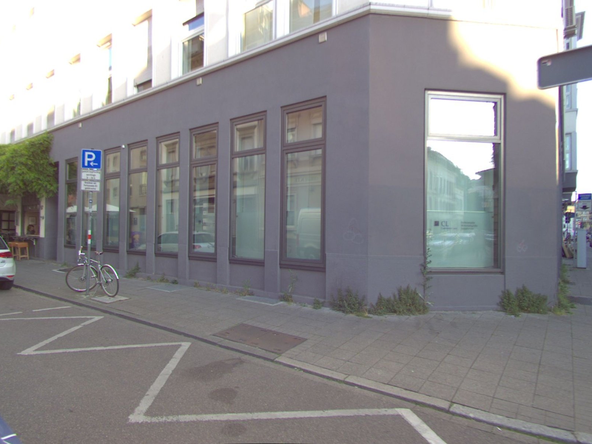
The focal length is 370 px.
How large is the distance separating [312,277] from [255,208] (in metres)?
2.22

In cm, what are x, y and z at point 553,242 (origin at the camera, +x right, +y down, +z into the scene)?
(461, 36, 698)

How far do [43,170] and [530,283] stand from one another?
52.5 feet

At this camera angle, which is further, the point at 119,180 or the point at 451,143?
the point at 119,180

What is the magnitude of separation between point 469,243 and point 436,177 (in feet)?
4.45

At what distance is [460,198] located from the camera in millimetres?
7148

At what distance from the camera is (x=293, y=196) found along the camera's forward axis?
7850mm

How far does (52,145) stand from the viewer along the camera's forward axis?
13.9 metres

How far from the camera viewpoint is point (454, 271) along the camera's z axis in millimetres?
6675

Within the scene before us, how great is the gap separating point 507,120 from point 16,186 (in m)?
15.8

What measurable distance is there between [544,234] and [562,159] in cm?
146

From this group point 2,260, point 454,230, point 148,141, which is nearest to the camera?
point 454,230

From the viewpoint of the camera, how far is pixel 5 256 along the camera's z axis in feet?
28.1

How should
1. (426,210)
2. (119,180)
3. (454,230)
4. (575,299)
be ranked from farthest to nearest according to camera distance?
(119,180) > (575,299) > (454,230) > (426,210)

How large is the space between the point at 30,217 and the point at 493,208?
1832cm

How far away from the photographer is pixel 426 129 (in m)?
6.60

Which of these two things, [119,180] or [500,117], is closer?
[500,117]

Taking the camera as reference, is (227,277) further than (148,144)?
No

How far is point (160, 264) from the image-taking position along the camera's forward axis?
32.0 ft

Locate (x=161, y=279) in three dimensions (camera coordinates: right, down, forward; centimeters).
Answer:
(-358, 149, 960)

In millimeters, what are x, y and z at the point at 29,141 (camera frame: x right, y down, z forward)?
(-10451, -3067, 13759)

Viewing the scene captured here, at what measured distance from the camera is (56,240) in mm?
14564

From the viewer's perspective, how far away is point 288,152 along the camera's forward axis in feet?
25.2
